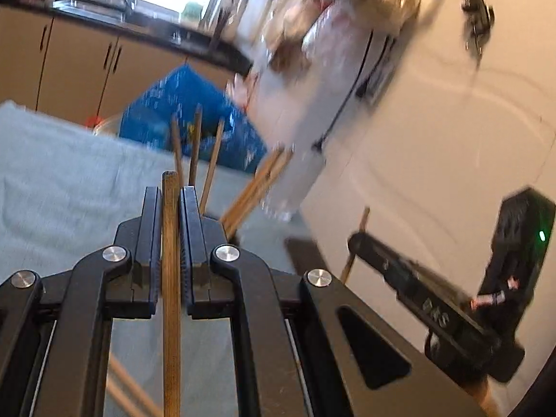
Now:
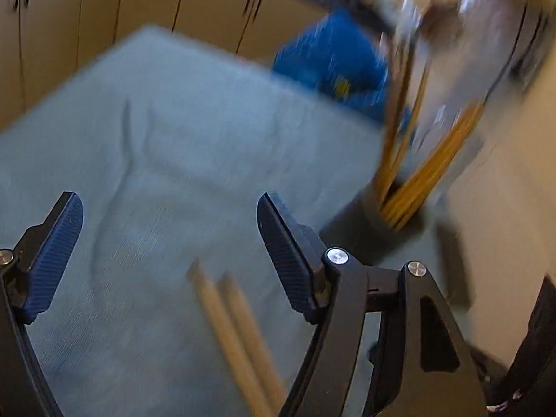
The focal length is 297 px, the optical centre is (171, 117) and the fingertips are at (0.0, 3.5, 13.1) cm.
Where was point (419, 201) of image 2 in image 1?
[234, 228]
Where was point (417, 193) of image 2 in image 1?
[235, 223]
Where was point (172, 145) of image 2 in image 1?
[25, 209]
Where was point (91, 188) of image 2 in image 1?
out of view
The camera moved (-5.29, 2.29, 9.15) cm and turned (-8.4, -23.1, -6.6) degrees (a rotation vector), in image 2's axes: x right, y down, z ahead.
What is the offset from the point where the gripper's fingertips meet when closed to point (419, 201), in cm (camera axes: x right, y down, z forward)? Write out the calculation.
Match in image 1: (234, 228)
Lens distortion: too large to triangulate
Depth ≈ 20.7 cm
Right of the camera ≈ 24.5 cm
Down from the camera ≈ 8.3 cm
Offset = (right, down, depth) − fingertips = (24.5, 8.3, 20.7) − (0.0, 3.5, 13.1) = (24.5, 4.8, 7.6) cm
Between the fingers? no
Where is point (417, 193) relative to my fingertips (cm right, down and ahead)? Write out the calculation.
Match in image 1: (235, 223)
Lens distortion: too large to triangulate
Depth ≈ 21.0 cm
Right of the camera ≈ 24.3 cm
Down from the camera ≈ 7.5 cm
Offset = (right, down, depth) − fingertips = (24.3, 7.5, 21.0) − (0.0, 3.5, 13.1) = (24.3, 4.0, 7.9) cm
Between the fingers? no
